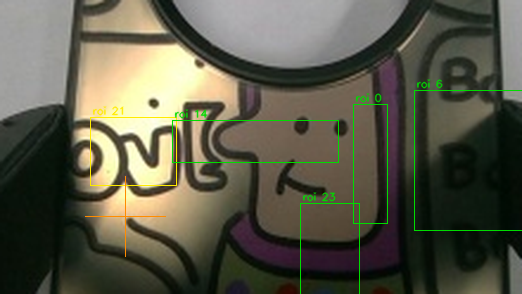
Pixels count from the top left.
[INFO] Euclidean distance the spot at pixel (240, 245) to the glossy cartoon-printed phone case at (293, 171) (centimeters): 1.4
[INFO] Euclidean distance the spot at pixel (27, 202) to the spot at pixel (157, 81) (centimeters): 2.8
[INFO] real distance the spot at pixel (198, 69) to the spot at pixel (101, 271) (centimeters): 3.6
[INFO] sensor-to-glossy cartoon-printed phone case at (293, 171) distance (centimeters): 8.4
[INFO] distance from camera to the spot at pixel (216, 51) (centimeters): 8.5
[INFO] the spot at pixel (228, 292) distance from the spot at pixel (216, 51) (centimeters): 3.9
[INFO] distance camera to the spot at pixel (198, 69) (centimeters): 8.4
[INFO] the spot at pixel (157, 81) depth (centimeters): 8.4
